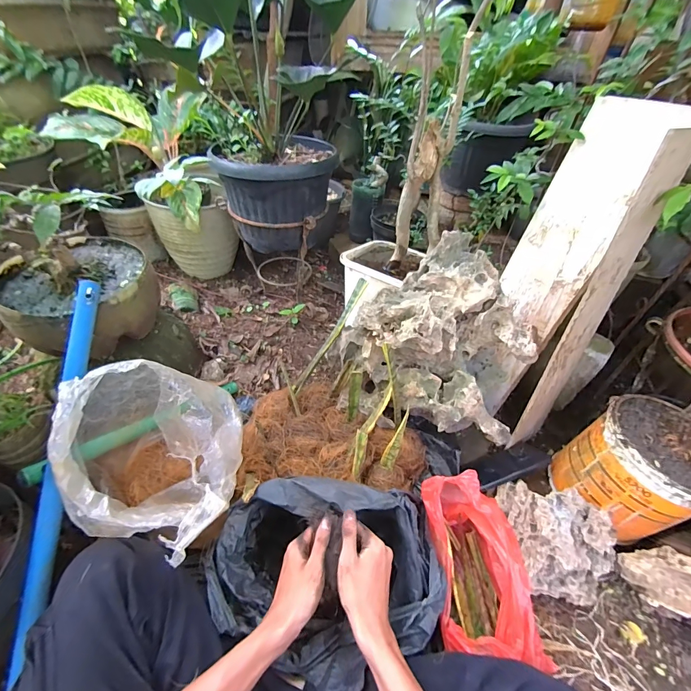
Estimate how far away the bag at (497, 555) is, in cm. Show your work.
Opposite edges: (471, 469), (532, 666)
Physical size ~ 30.8 cm
Apparent size = sqrt((532 - 471)**2 + (666 - 469)**2) = 206 px
Focal length ~ 350 px
Depth = focal length * physical size / apparent size = 350 * 30.8 / 206 = 52.3 cm
